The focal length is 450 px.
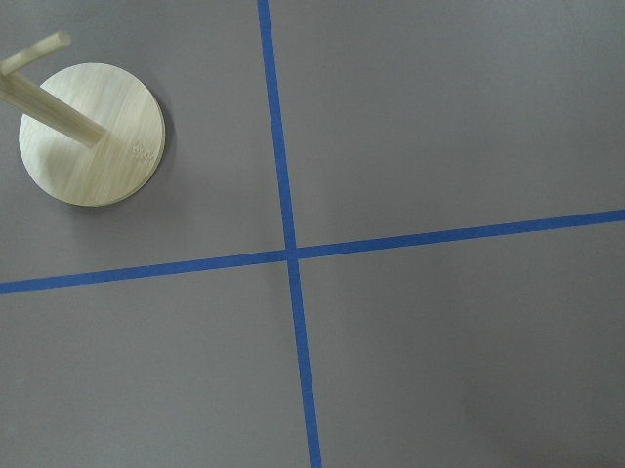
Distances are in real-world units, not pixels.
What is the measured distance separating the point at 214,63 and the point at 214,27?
3.4 centimetres

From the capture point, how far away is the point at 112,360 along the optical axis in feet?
1.31

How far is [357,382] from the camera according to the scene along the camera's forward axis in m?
0.40

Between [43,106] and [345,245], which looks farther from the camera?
[345,245]

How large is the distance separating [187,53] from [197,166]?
0.344 ft

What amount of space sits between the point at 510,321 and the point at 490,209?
0.331 feet

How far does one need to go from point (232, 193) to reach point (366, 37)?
188 millimetres

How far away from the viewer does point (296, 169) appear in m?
0.41

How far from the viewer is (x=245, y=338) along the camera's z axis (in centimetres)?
40.0

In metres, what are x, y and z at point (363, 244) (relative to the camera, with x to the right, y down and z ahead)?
(0.045, 0.007, 0.405)

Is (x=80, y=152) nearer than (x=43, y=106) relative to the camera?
No

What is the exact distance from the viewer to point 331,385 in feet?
1.31

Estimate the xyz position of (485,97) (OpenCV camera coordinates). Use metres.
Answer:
(0.157, -0.127, 0.412)

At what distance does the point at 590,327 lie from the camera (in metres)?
0.40

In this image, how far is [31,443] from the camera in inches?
15.56

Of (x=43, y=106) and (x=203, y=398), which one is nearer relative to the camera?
(x=43, y=106)

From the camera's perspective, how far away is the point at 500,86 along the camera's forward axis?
1.353 feet

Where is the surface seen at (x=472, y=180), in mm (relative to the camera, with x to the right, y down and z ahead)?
(143, -50, 408)

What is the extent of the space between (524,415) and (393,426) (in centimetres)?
11.6

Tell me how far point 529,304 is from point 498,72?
0.694 ft

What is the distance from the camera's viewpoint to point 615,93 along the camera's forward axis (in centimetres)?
41.2
